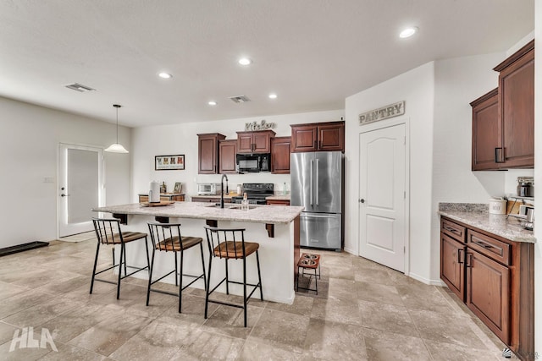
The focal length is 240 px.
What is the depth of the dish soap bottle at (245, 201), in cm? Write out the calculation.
Edge pixels: (244, 192), (244, 210)
Real size ≈ 22.6 cm
Apparent size = 210 - 192 = 18 px
Distance = focal length · real size / apparent size = 240 · 22.6 / 18 = 301.3 cm
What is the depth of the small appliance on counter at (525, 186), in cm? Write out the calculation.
Edge pixels: (525, 176), (525, 197)
Real size ≈ 20.9 cm
Apparent size = 197 - 176 = 21 px
Distance = focal length · real size / apparent size = 240 · 20.9 / 21 = 238.9 cm
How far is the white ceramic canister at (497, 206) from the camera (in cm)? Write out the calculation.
Edge pixels: (488, 206), (506, 206)
Real size ≈ 19.4 cm
Apparent size = 506 - 488 = 18 px
Distance = focal length · real size / apparent size = 240 · 19.4 / 18 = 258.7 cm
